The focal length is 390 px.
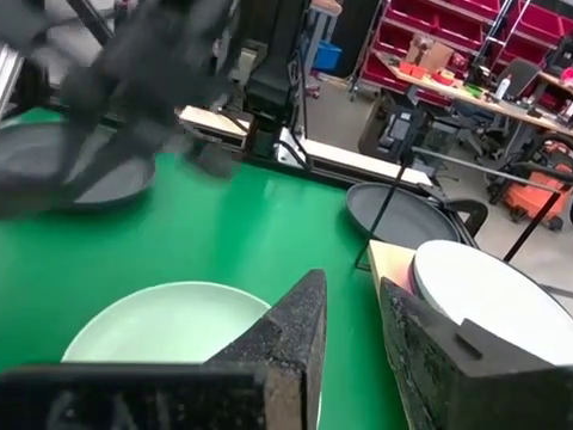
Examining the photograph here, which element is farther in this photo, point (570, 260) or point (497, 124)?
point (497, 124)

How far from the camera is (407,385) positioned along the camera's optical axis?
0.263ft

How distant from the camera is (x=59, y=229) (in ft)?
1.354

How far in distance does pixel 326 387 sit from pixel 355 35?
11.642 feet

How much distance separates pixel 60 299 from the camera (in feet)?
1.145

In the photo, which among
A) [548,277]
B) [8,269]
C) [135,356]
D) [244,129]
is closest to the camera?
[135,356]

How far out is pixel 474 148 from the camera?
3460mm

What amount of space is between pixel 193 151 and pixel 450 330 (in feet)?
0.928

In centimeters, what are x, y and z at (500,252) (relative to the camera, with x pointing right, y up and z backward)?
(134.6, -23.7, -234.0)

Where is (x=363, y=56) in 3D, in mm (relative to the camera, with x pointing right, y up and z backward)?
(690, 1413, -3418)

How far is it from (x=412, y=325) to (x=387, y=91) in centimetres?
313.0

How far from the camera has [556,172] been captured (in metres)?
2.546

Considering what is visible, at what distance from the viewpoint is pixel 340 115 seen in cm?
335.6

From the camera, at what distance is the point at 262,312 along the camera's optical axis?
36.7 centimetres

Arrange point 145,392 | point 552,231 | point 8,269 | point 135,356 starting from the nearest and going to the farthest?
point 145,392 → point 135,356 → point 8,269 → point 552,231

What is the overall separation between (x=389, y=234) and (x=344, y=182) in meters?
0.135

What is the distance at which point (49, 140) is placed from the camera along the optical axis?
0.516 meters

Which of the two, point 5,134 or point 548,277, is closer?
point 5,134

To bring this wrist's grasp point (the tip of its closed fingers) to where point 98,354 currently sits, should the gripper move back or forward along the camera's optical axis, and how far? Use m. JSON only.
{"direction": "forward", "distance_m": 0.191}

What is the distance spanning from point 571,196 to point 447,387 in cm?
372.0

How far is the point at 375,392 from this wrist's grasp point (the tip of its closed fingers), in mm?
298

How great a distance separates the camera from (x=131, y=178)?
0.506 meters

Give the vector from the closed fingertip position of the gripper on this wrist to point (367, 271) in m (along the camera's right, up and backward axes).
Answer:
(0.088, -0.055, -0.391)

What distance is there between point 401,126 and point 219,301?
253.9 cm

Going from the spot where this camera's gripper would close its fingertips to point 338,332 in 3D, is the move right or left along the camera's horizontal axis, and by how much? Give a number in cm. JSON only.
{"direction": "right", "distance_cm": 3.8}

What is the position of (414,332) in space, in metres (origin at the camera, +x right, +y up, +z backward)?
(0.025, -0.023, -0.075)

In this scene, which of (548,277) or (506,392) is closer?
(506,392)
